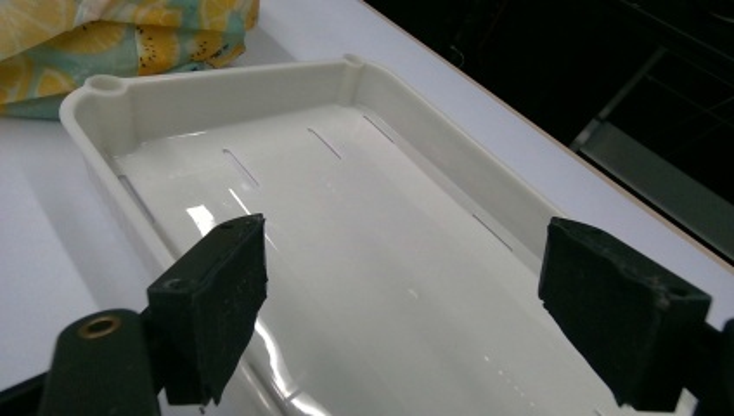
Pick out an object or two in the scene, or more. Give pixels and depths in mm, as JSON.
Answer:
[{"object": "white tray", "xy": [286, 96], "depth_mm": 259}]

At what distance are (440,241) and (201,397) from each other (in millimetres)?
185

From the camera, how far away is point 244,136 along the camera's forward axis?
23.9 centimetres

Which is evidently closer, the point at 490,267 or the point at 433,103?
the point at 490,267

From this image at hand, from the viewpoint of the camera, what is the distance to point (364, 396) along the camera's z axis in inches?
6.16

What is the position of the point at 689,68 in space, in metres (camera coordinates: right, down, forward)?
(1.095, -0.471, 1.266)

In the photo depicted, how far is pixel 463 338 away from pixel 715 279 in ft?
0.906

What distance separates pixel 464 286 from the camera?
8.44 inches

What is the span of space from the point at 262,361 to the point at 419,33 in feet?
6.083

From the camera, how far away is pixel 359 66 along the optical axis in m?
0.281

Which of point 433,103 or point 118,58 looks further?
point 433,103

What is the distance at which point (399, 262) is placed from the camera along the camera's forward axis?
8.31 inches

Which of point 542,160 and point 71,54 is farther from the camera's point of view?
point 542,160

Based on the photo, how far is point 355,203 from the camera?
0.232 m

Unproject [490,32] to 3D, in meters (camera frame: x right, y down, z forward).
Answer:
(0.544, -0.768, 1.640)

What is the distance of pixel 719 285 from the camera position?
1.025 feet

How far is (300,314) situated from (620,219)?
0.307 meters

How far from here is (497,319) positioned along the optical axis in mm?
206
